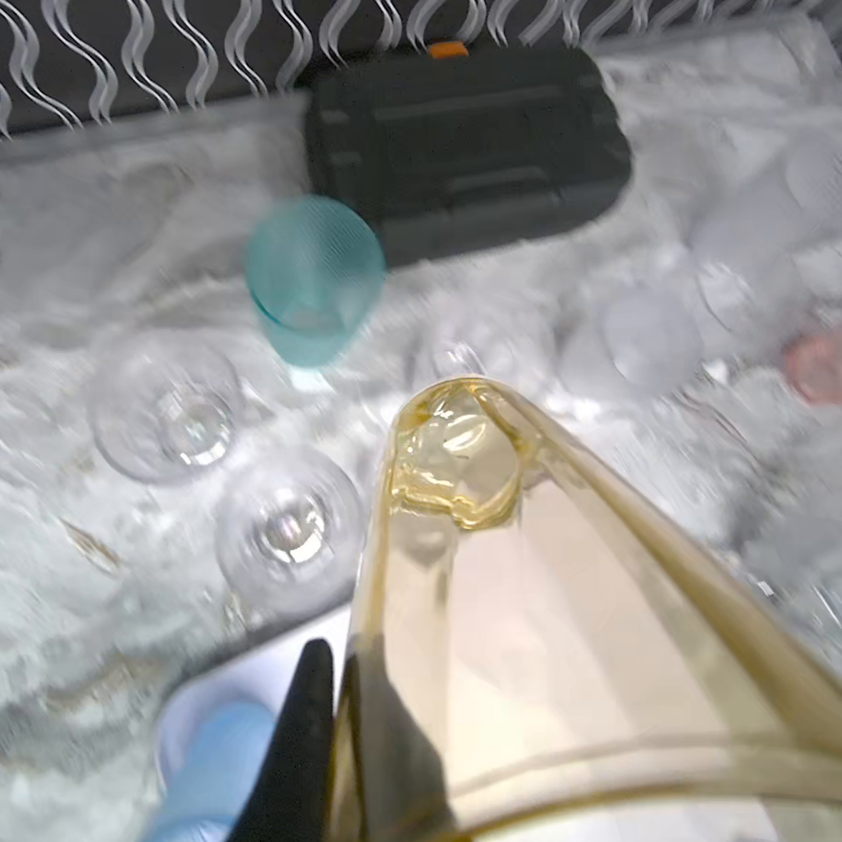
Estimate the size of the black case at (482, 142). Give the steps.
Actual size ≈ 24.4 cm
Edge pixels: (311, 178), (616, 115)
Size in pixels = √((616 - 311)² + (178 - 115)²) = 311 px
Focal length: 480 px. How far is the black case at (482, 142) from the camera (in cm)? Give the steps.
Distance = focal length · actual size / size in pixels = 480 · 24.4 / 311 = 37.7 cm
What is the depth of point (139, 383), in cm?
35.8
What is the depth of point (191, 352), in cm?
36.7
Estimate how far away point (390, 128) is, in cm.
35.0
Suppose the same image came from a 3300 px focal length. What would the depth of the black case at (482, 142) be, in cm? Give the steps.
Distance = focal length · actual size / size in pixels = 3300 · 24.4 / 311 = 258.9 cm
